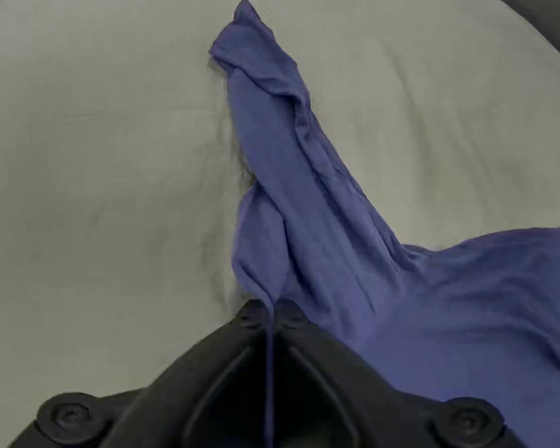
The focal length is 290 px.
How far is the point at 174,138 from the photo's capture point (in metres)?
0.23

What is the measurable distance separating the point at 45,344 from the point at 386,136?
0.35m

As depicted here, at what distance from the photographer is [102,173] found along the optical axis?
0.21 meters

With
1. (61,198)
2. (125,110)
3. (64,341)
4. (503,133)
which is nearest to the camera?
(64,341)

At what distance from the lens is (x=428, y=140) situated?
0.26m

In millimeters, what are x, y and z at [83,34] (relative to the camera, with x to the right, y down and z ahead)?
(-303, -276, 298)

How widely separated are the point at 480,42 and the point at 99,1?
773 millimetres

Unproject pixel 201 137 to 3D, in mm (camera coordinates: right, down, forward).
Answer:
(-69, -75, 235)

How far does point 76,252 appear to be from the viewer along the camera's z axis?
0.630ft

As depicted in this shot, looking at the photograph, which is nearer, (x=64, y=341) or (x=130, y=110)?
(x=64, y=341)

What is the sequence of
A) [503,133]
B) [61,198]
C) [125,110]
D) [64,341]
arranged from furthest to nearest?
[503,133] → [125,110] → [61,198] → [64,341]

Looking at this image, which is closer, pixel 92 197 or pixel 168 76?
pixel 92 197

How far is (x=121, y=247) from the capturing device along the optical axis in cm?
19.9

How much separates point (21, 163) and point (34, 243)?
93 millimetres

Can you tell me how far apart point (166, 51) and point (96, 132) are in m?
0.14

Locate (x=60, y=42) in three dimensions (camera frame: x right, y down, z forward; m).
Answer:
(-0.342, -0.263, 0.288)

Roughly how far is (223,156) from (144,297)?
0.424 ft

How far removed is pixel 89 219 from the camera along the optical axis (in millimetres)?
200

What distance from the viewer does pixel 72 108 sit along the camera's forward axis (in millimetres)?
236

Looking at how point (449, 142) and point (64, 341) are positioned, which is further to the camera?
point (449, 142)

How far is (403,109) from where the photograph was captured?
10.92 inches

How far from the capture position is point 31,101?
0.773ft

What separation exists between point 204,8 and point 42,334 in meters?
0.46
